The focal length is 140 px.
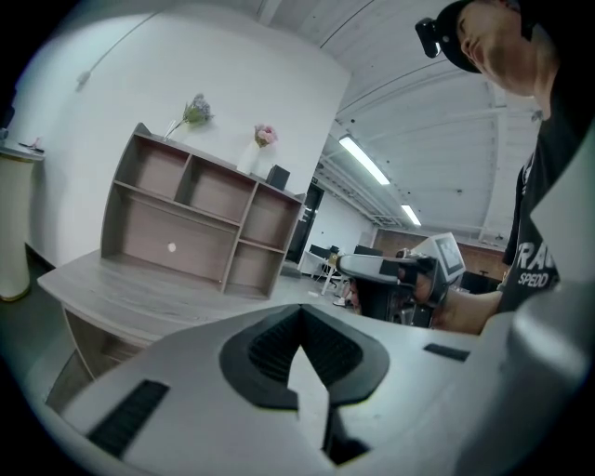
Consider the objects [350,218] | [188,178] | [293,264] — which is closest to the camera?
[188,178]

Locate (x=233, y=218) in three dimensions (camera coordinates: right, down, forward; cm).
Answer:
(-31.7, -8.9, 65.1)

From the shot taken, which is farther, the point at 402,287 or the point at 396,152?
the point at 396,152

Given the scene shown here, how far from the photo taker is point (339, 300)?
8.943 feet

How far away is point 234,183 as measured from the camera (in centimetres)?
62.3

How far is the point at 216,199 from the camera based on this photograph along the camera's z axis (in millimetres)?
604

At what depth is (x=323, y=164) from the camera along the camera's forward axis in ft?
8.846

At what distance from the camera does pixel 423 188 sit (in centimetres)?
223.0

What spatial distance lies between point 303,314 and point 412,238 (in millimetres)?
5600

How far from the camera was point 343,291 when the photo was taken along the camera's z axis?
2.824 metres

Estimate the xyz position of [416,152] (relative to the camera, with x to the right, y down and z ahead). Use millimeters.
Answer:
(1791, -1273, 1552)

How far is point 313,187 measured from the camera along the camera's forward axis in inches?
155.29

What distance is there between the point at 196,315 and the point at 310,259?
3863mm

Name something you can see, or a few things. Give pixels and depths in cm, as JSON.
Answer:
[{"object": "drawer", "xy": [172, 244], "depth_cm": 53.3}]

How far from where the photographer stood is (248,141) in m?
0.652

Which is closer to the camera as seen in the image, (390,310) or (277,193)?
(390,310)

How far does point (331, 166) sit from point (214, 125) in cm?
269.5

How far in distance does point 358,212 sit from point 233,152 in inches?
192.63
